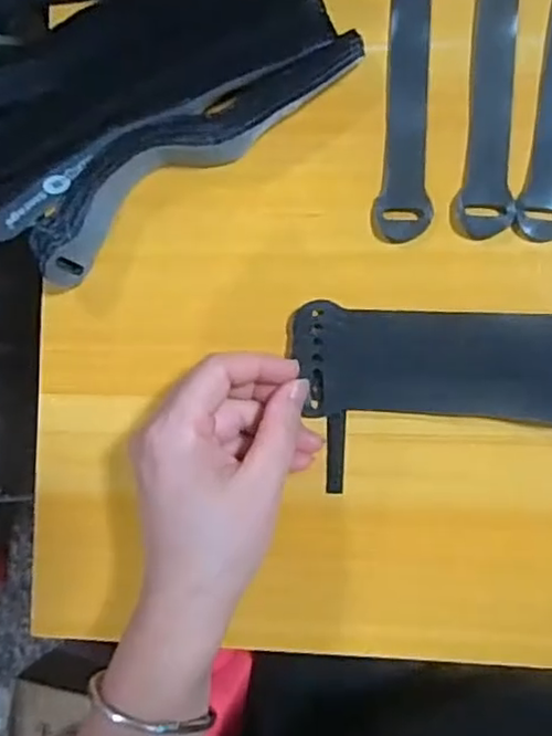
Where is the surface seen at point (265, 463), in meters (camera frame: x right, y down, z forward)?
(-0.004, 0.042, 0.311)

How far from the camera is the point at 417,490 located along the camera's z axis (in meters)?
0.34

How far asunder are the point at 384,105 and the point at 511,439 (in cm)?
17.8

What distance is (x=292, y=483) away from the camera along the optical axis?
345mm

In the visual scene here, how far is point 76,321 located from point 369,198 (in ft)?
0.54

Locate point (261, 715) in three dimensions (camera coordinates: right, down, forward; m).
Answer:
(-0.007, 0.202, 0.420)

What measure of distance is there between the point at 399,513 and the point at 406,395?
58mm

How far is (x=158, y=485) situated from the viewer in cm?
29.9

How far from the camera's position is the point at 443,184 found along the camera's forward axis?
13.05 inches

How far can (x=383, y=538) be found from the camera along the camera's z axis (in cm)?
34.0

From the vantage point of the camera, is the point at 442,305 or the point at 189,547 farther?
the point at 442,305

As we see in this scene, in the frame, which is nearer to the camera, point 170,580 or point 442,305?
point 170,580

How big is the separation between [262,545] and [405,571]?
0.08 metres

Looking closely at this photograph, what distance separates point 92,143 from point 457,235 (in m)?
0.19

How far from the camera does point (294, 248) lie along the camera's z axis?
34.6cm

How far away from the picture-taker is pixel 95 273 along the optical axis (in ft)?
1.23

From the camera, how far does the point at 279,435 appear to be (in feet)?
1.04

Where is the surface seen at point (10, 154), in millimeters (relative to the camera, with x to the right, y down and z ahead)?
(-130, -106, 356)

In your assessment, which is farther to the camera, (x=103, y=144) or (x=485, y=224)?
(x=103, y=144)

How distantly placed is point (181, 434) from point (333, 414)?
81mm

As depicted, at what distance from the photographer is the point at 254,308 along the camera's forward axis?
35.0 centimetres
